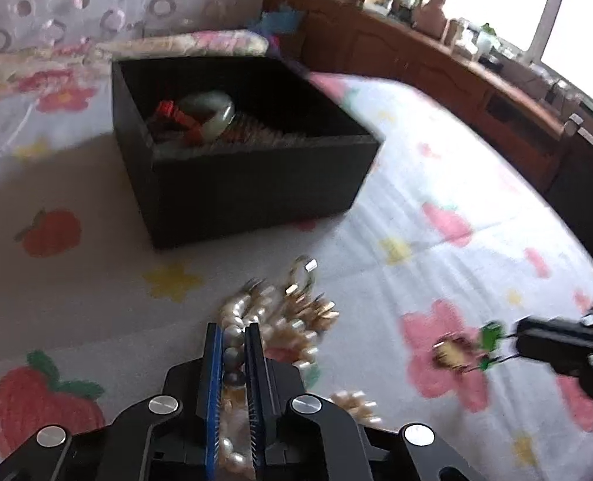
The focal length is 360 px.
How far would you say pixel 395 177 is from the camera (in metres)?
0.28

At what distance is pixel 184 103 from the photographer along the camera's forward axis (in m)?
0.23

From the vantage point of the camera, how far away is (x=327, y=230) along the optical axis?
0.21 m

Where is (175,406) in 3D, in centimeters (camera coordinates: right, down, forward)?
(-2.7, 3.9, 7.4)

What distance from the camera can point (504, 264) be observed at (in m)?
0.25

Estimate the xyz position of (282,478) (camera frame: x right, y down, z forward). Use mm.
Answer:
(-1, 51, 66)

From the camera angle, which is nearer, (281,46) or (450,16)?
(450,16)

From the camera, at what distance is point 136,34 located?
1.66 metres

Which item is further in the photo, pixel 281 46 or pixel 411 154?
pixel 281 46

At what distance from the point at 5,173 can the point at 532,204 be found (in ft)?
1.60

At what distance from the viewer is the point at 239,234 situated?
0.632 ft

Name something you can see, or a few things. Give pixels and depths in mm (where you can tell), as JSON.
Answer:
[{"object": "black open box", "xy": [240, 155], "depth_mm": 149}, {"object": "low wooden cabinet", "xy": [440, 74], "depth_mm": 1280}, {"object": "jade bangle", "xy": [208, 112]}, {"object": "white pearl necklace", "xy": [282, 326]}]

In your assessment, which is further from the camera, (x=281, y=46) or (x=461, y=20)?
(x=281, y=46)

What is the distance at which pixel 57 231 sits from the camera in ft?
0.52

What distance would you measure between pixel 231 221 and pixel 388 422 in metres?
0.12

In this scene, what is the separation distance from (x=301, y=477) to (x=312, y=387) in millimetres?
78

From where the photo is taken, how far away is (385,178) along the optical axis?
0.912 feet
